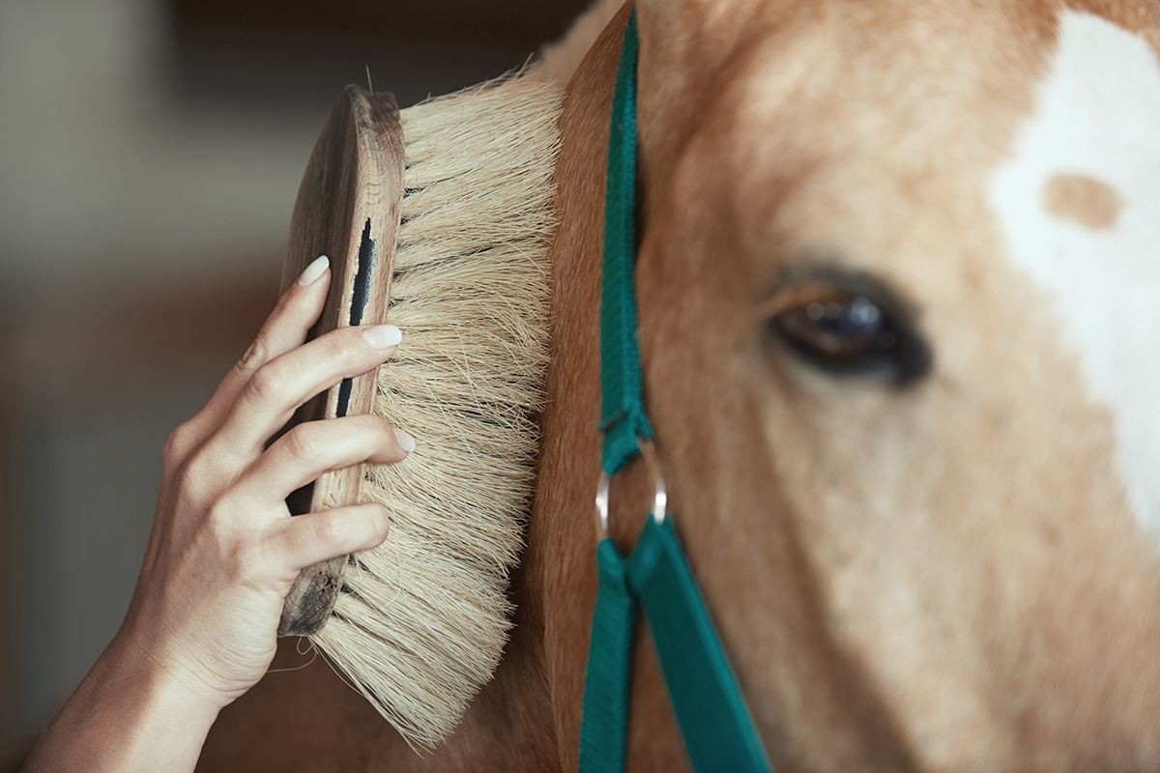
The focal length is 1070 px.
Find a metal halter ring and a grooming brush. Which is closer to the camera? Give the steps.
Metal halter ring: pixel (656, 486), depth ≈ 34.3 cm
Grooming brush: pixel (447, 382), depth ≈ 44.5 cm
Compare the depths: 34.3 < 44.5
Answer: metal halter ring
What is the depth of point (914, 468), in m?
0.29
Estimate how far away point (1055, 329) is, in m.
0.29
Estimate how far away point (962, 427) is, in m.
0.29
